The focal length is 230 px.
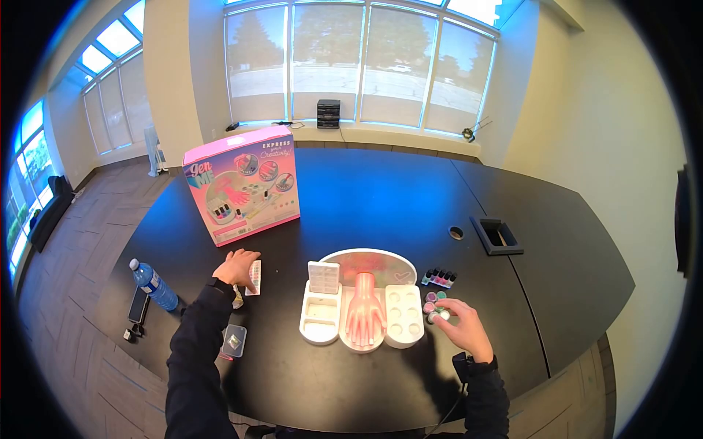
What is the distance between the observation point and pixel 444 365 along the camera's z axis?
1.438ft

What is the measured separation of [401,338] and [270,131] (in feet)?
2.000

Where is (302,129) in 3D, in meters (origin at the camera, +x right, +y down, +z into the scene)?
(-0.538, -1.059, 2.407)

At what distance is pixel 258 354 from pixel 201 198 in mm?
422

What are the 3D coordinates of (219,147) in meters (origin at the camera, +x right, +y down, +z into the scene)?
(-0.327, -0.185, 0.481)

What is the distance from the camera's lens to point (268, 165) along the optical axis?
0.576 metres

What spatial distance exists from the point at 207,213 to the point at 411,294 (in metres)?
0.596

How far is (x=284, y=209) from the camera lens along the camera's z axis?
69.6 cm

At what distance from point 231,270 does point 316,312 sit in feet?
0.742

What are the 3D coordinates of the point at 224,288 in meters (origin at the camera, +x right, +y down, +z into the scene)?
(-0.259, 0.140, 0.404)

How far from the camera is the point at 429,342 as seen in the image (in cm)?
48.1

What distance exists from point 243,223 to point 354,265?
358 millimetres

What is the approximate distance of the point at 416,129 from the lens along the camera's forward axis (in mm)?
2704

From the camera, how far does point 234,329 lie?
1.494 feet

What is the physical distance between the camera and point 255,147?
1.723ft

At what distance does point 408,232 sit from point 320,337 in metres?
0.499

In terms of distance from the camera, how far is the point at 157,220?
716 mm

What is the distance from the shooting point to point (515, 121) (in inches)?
71.90
